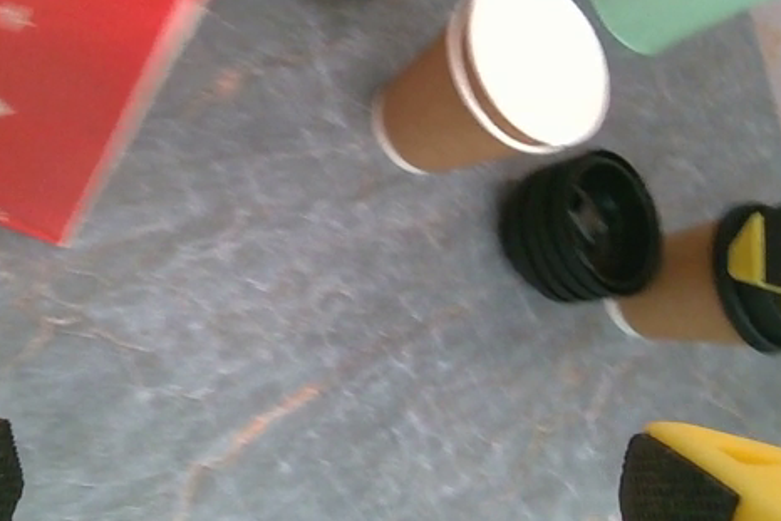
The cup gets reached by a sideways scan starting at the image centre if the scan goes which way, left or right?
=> right
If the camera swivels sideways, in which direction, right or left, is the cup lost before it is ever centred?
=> left
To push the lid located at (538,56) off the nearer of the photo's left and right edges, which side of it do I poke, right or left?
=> left
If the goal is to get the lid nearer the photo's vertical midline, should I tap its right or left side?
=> right
